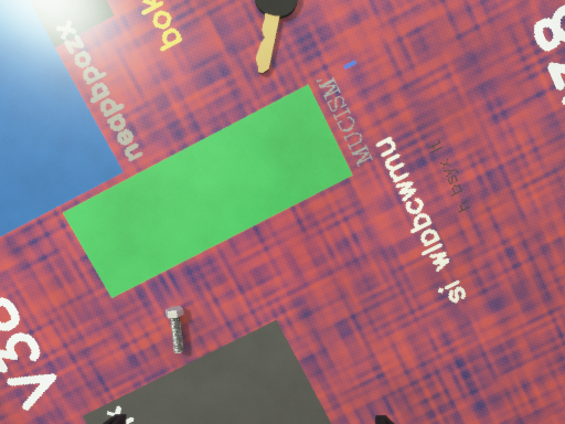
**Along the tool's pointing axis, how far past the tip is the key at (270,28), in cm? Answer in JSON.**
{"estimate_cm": 8.3}

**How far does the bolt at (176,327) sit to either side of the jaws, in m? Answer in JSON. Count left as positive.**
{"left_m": 0.051}

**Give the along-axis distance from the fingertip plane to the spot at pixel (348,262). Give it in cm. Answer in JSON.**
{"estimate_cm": 8.8}

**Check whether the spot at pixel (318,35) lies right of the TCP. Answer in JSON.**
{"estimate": true}

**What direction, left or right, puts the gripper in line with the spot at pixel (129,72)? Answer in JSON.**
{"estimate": "left"}

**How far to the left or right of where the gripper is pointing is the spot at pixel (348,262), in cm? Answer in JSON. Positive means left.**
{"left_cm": -5.3}

